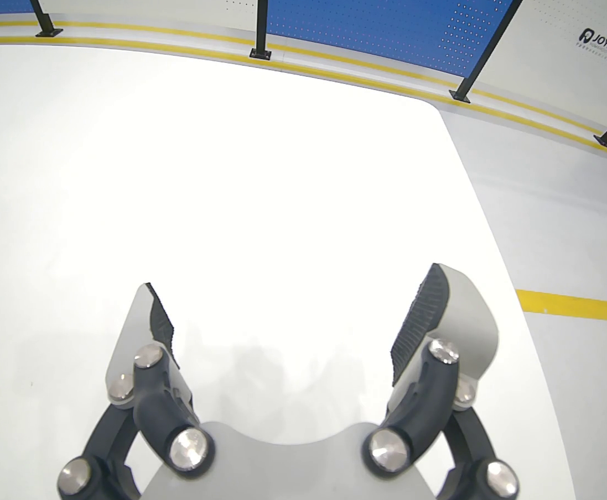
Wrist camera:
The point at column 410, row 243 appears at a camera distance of 26.9 centimetres.
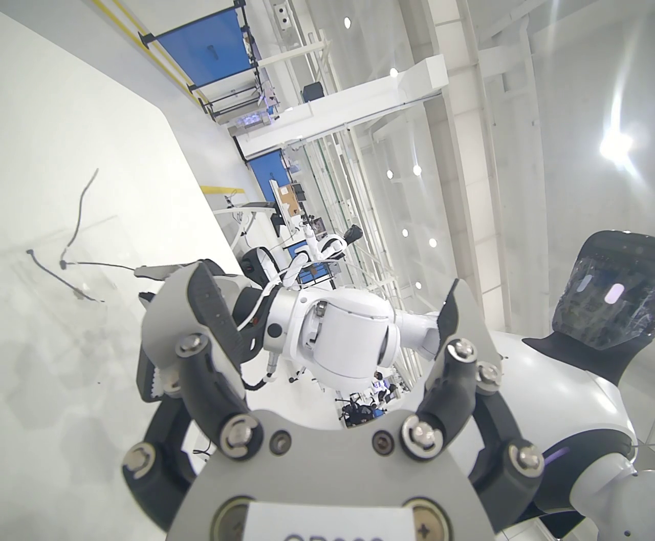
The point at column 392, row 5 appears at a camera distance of 370.7 centimetres.
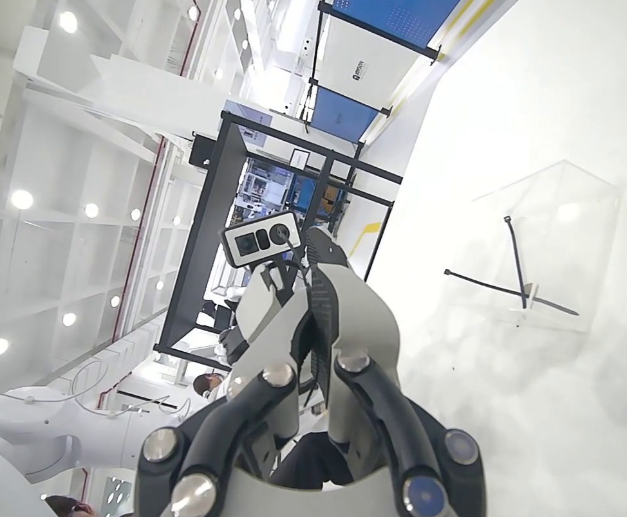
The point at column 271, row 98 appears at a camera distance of 424.8 centimetres.
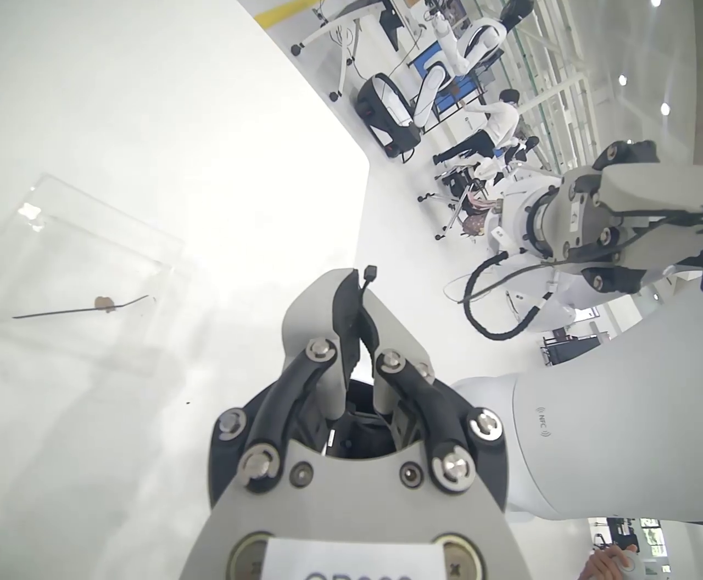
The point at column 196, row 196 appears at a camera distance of 27.0 centimetres.
